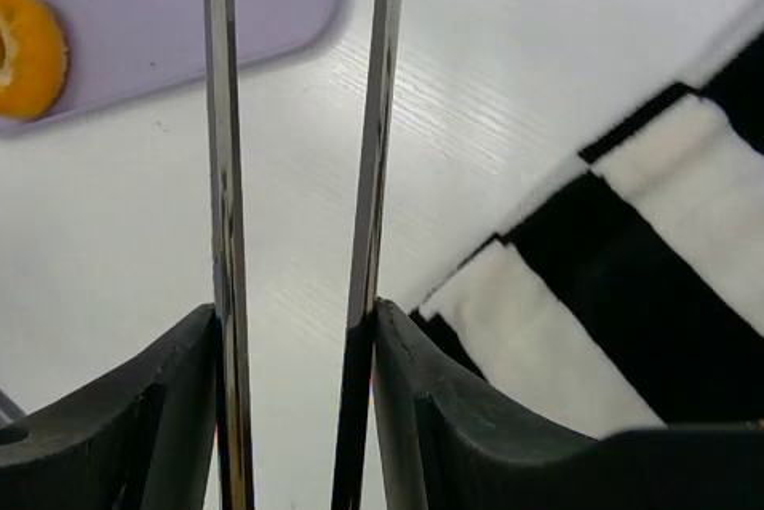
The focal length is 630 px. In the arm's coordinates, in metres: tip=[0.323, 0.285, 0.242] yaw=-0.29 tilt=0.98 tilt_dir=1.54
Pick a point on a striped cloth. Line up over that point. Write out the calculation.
Striped cloth: at (644, 293)
Where the gripper would land: (442, 285)
Error right in the image ≈ 0.094 m
Error up in the image ≈ -0.005 m
Image right, in the arm's axes = (cos(yaw), sin(yaw)) = (cos(-0.29), sin(-0.29)) = (0.958, -0.286)
Image up, in the arm's axes = (-sin(yaw), cos(yaw)) = (0.286, 0.958)
Move = error right × image right + error up × image up = 0.094 × (0.958, -0.286) + (-0.005) × (0.286, 0.958) = (0.089, -0.032) m
New position = tip + move = (0.323, 0.285) + (0.089, -0.032) = (0.412, 0.253) m
Distance to move = √(0.089² + (-0.032)²) = 0.095 m
Lined up before moving (within 0.02 m)? 0.095 ≥ 0.02, so no
